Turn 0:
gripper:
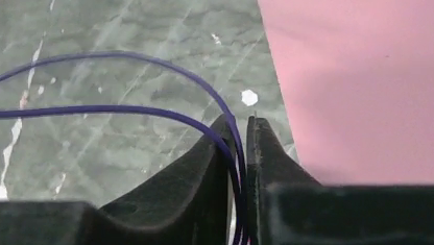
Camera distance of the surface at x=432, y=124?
16.1 centimetres
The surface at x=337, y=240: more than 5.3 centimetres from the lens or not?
no
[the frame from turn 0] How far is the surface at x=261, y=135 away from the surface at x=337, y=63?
6.9 centimetres
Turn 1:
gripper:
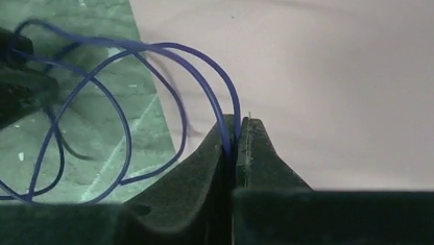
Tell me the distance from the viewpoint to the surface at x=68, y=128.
22.6 centimetres
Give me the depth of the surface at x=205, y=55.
21.0 centimetres
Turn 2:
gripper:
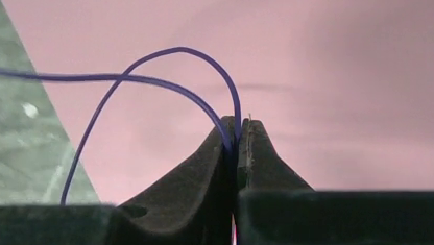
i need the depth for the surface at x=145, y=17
21.6 centimetres
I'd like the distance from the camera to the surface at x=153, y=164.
23.0 centimetres
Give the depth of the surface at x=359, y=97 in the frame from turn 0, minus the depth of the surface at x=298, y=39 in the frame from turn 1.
-3.1 centimetres
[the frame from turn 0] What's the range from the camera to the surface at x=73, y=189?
22.9 centimetres
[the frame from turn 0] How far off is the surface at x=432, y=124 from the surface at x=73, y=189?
16.5 centimetres
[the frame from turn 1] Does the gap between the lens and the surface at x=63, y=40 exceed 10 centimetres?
yes
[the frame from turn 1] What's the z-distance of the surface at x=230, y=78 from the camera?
21.0 centimetres
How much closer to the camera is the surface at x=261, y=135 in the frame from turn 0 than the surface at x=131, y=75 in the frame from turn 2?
10.1 centimetres
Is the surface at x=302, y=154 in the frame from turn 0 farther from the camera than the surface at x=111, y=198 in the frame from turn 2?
no
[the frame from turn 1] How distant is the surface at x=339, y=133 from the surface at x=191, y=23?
8.6 centimetres
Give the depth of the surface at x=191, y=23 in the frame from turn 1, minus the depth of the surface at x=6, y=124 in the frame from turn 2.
-4.0 centimetres
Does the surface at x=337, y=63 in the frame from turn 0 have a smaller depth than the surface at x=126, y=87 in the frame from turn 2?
yes
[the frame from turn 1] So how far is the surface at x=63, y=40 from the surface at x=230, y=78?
8.2 centimetres
